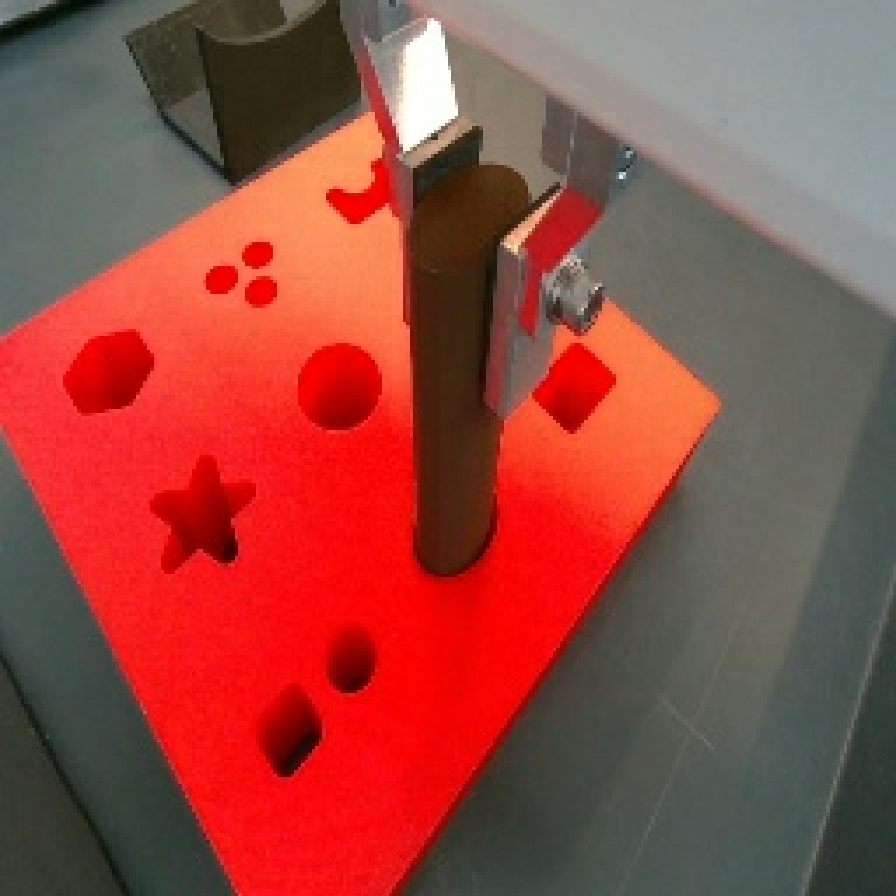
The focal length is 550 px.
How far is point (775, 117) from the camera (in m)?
0.07
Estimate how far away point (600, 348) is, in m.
0.25
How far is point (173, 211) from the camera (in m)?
0.35
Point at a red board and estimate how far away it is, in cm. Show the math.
Pixel: (211, 432)
Edge pixels: (49, 311), (536, 682)
Apparent size = √((536 - 49)² + (682 - 311)²) = 612 px
Real size ≈ 23.2 cm
Depth = focal length × real size / apparent size = 550 × 23.2 / 612 = 20.8 cm
